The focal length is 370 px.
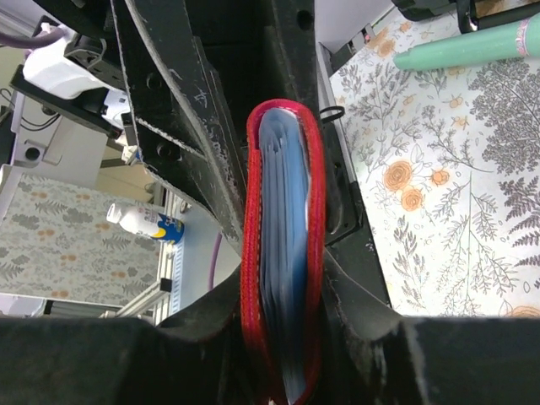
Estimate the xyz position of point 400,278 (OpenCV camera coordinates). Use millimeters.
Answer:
(142, 83, 388)

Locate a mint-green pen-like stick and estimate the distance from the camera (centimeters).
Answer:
(512,38), 34.3 centimeters

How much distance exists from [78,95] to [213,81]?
41.1cm

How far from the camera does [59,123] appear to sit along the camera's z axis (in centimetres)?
75.3

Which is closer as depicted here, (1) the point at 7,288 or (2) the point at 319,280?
(2) the point at 319,280

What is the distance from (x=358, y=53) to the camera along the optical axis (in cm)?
58.3

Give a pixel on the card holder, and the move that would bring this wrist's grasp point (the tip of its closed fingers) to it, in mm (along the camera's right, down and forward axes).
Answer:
(251, 252), offset (-13, -6, -48)

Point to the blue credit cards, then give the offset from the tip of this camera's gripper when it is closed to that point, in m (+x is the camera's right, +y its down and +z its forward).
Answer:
[284,193], offset (-0.004, -0.023, -0.040)

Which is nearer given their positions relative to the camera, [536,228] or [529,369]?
[529,369]

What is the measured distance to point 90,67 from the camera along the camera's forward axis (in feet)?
0.925

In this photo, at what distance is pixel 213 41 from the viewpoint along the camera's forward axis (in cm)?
15.7

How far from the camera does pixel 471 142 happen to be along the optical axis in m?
0.377

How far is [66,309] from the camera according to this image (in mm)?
1892

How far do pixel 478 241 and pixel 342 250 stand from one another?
169mm

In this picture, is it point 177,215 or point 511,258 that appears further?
point 177,215

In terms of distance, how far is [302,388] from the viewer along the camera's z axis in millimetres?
104

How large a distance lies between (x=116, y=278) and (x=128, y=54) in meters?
2.107

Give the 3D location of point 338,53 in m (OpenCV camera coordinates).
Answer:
(0.127, -0.272, 0.662)

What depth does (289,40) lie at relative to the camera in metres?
0.138

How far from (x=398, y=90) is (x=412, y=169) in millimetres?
129
